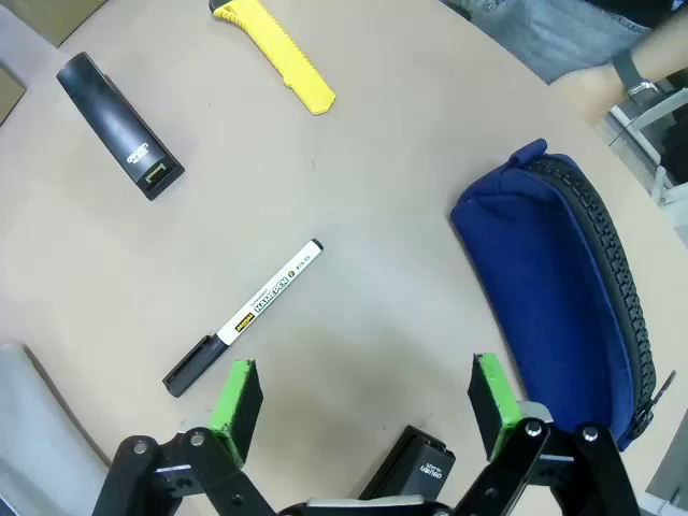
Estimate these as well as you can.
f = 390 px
Prompt: Estimate the distance from the camera to the point at (421, 425). Round it. Tell me briefly.
Response: Roughly 10 in from the viewpoint.

Prompt: Kindly provide the distance between the black stapler @ (118, 125) and the navy-blue pouch @ (549, 280). Round it. Tell me briefly.
Response: About 11 in.

Prompt: i need the depth for the navy-blue pouch @ (549, 280)
Round it. Tell me briefly.
Response: Depth: 9 in.

